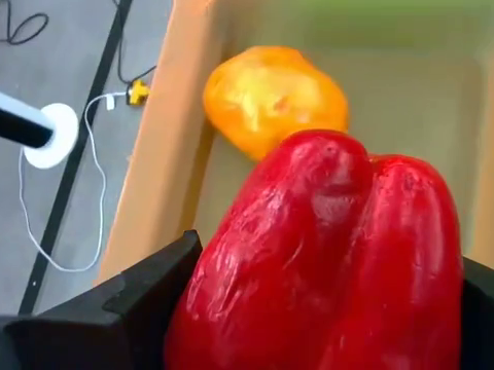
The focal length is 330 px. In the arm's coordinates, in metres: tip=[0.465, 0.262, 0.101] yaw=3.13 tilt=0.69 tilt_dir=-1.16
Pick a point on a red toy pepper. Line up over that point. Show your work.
Red toy pepper: pixel (332, 256)
Going straight down, the gripper lands at: (299, 246)
Gap right in the image ≈ 0.015 m
Gap up in the image ≈ -0.007 m
Image right, in the arm's axes = (cos(yaw), sin(yaw)) = (cos(3.13), sin(3.13)) = (-1.000, 0.012)
Image up, in the arm's axes = (-sin(yaw), cos(yaw)) = (-0.012, -1.000)
Move = gap right × image right + gap up × image up = 0.015 × (-1.000, 0.012) + (-0.007) × (-0.012, -1.000) = (-0.015, 0.007) m
New position = tip + move = (0.465, 0.262) + (-0.015, 0.007) = (0.450, 0.269) m
Distance to move = √((-0.015)² + 0.007²) = 0.017 m
Lined up before the move (within 0.02 m)? 0.017 < 0.02, so yes
